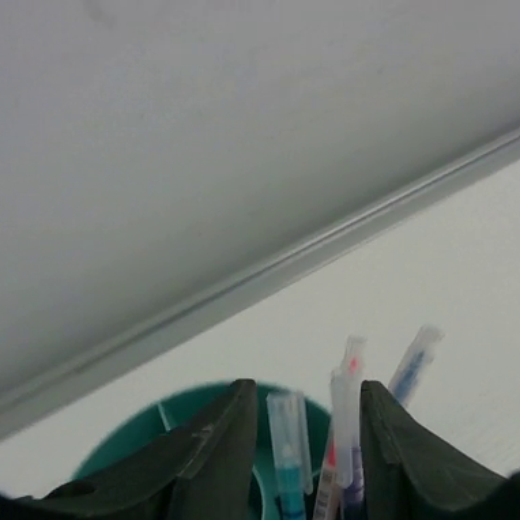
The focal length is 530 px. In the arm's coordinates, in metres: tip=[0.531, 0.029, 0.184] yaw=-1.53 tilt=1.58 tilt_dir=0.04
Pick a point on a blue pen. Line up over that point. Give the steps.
Blue pen: pixel (289, 463)
Where the gripper would land: (348, 505)
Gap right in the image ≈ -0.022 m
Gap up in the image ≈ 0.012 m
Image right, in the arm's axes = (cos(yaw), sin(yaw)) = (cos(-1.53), sin(-1.53)) = (0.041, -0.999)
Image up, in the arm's axes = (-sin(yaw), cos(yaw)) = (0.999, 0.041)
Move = gap right × image right + gap up × image up = -0.022 × (0.041, -0.999) + 0.012 × (0.999, 0.041) = (0.011, 0.022) m
Goal = tip + move = (0.531, 0.029) + (0.011, 0.022) = (0.542, 0.051) m
Distance to move = √(0.011² + 0.022²) = 0.025 m
Lined up before moving (within 0.02 m)? 0.025 ≥ 0.02, so no
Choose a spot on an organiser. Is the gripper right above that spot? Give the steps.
Organiser: pixel (166, 415)
Where the gripper would land: (348, 505)
Gap right in the image ≈ -0.089 m
Gap up in the image ≈ 0.052 m
Image right, in the arm's axes = (cos(yaw), sin(yaw)) = (cos(-1.53), sin(-1.53)) = (0.041, -0.999)
Image up, in the arm's axes = (-sin(yaw), cos(yaw)) = (0.999, 0.041)
Move = gap right × image right + gap up × image up = -0.089 × (0.041, -0.999) + 0.052 × (0.999, 0.041) = (0.048, 0.091) m
Goal = tip + move = (0.531, 0.029) + (0.048, 0.091) = (0.579, 0.120) m
Distance to move = √(0.048² + 0.091²) = 0.103 m
Lined up (within 0.02 m)? 0.103 ≥ 0.02, so no
